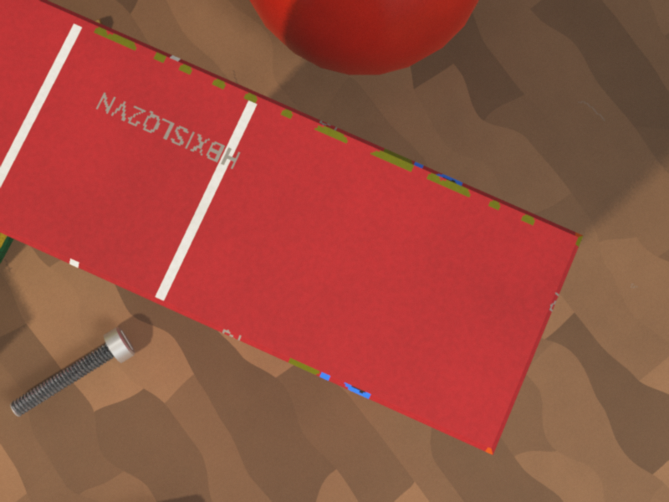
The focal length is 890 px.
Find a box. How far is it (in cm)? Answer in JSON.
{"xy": [272, 223], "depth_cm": 14.0}
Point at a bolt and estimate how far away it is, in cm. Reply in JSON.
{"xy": [77, 371], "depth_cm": 29.9}
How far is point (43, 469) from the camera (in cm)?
30.3
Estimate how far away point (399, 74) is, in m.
0.32
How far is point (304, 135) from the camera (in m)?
0.14
